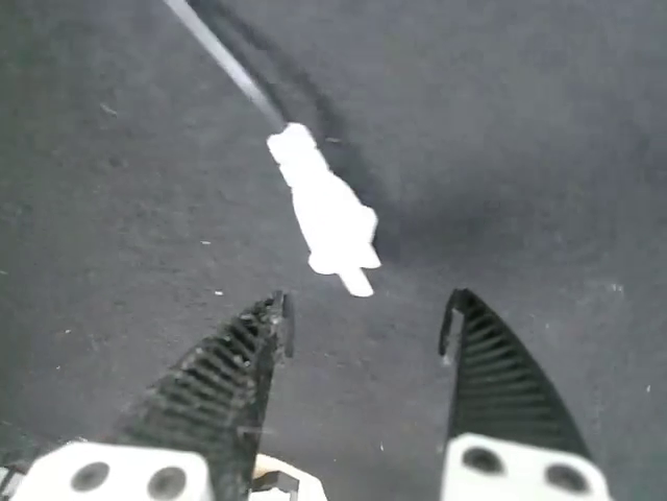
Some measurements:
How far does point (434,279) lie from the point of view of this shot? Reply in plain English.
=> The z-distance from the camera to point (434,279) is 0.155m.
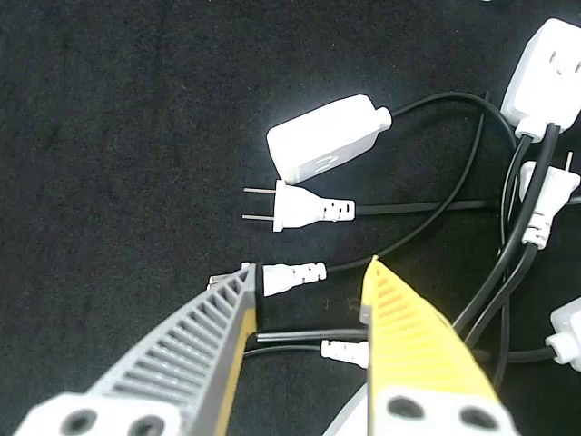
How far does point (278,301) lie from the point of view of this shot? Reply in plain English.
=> The z-distance from the camera to point (278,301) is 0.194m.
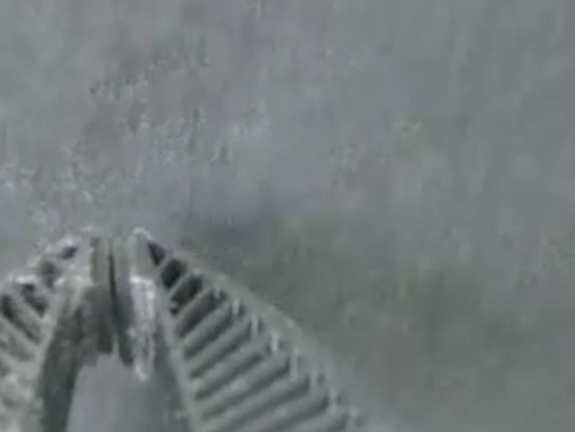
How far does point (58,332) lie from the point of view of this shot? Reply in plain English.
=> The z-distance from the camera to point (58,332) is 0.104m.
